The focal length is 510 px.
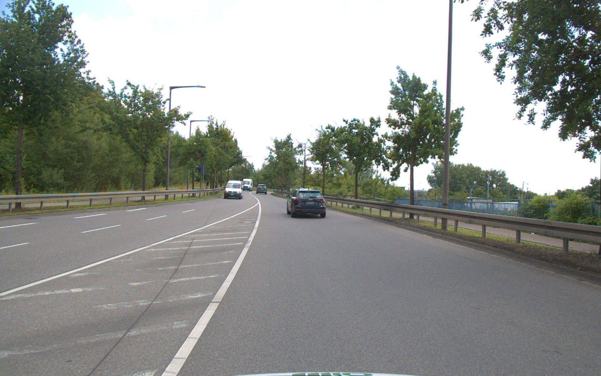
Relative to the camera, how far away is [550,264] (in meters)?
10.1

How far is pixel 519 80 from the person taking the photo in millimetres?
11342

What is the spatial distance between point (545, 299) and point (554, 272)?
102 inches

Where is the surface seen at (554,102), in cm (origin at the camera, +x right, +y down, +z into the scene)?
(610, -193, 1236)

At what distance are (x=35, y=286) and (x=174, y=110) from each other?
26665 mm

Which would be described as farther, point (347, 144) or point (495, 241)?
point (347, 144)

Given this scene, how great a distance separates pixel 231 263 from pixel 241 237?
5.14 metres

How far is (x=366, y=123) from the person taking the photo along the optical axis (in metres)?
35.4

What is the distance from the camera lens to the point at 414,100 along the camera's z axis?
23128 mm

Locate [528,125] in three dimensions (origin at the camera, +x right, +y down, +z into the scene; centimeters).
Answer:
(571, -145, 1295)

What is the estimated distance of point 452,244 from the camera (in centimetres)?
1450

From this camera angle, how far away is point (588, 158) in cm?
1313

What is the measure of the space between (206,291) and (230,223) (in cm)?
1375

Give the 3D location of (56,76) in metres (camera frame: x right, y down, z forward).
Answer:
(-11.01, -4.56, 22.37)

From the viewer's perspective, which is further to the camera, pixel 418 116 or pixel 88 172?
pixel 88 172

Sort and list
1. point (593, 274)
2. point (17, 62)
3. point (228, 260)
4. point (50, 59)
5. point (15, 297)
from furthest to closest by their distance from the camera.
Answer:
point (50, 59), point (17, 62), point (228, 260), point (593, 274), point (15, 297)

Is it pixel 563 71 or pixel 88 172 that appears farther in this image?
pixel 88 172

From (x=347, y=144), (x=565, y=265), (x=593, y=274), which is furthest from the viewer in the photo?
(x=347, y=144)

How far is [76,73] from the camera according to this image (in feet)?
74.1

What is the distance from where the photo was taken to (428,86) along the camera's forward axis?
23.2m

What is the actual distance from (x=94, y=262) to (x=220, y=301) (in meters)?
4.53

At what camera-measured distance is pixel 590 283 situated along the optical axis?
8.67m

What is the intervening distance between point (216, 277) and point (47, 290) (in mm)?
2630
